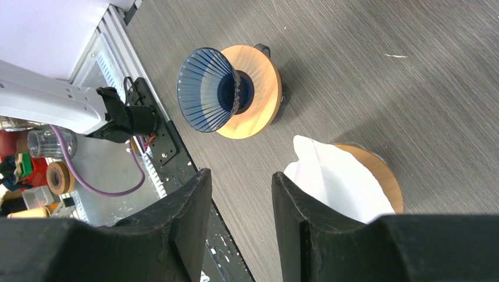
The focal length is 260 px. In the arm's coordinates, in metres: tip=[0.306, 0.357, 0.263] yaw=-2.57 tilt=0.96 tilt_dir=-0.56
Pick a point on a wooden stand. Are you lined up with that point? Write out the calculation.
Wooden stand: pixel (248, 60)
Going straight down, the gripper lands at: (333, 151)
Offset right in the picture ≈ -0.082 m
Offset up in the picture ≈ 0.116 m
Picture right, in the arm's axes = (cos(yaw), sin(yaw)) = (cos(-2.57), sin(-2.57)) = (-0.841, -0.541)
Picture up, in the arm's axes = (-sin(yaw), cos(yaw)) = (0.541, -0.841)
Move = offset right · picture right + offset up · picture up = -0.082 · (-0.841, -0.541) + 0.116 · (0.541, -0.841) = (0.132, -0.053) m
Target = tip + move = (0.306, 0.357) + (0.132, -0.053) = (0.438, 0.304) m
Length of the move = √(0.132² + (-0.053)²) = 0.142 m
Lined up (within 0.02 m)? 0.142 ≥ 0.02, so no
